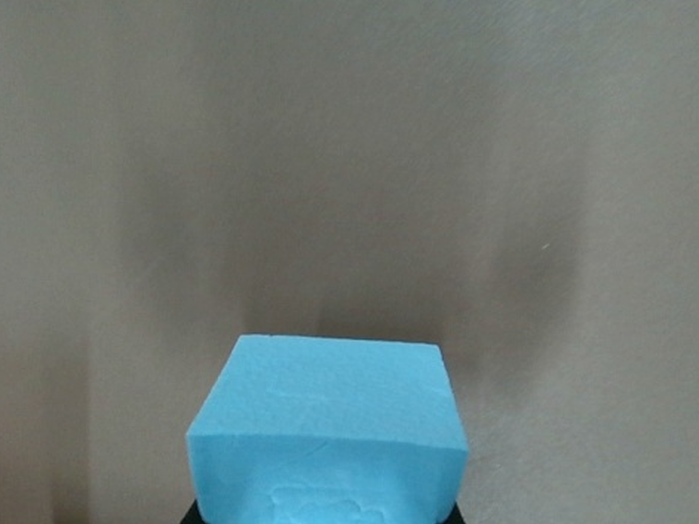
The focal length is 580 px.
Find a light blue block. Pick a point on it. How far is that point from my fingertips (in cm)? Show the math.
Where the fingertips would meet: pixel (329, 522), depth ≈ 16.4 cm
Light blue block: pixel (325, 443), depth ≈ 12.2 cm
Forward = object depth − fingertip depth = 12.2 − 16.4 = -4.2 cm
Right of the fingertips ≈ 0.2 cm
Down from the fingertips ≈ -3.3 cm
Distance = √(forward² + right² + down²) = √((-4.2)² + 0.2² + (-3.3)²) = 5.3 cm
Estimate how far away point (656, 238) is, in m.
0.168
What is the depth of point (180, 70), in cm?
17.7
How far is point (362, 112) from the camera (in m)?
0.172
